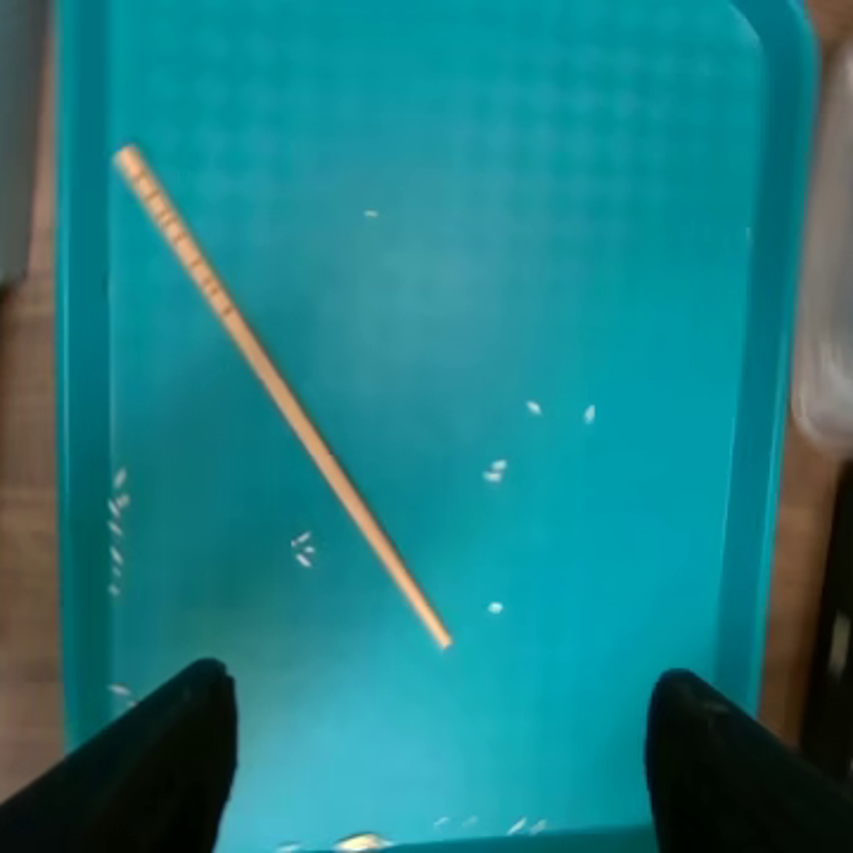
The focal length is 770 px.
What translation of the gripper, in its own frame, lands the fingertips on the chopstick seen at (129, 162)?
121 mm to the left; 35 mm up; 235 mm forward.

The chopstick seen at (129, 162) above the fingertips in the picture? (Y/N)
Y.

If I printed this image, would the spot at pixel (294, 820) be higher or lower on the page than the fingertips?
Lower.

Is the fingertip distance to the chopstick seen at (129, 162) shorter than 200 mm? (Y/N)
N.

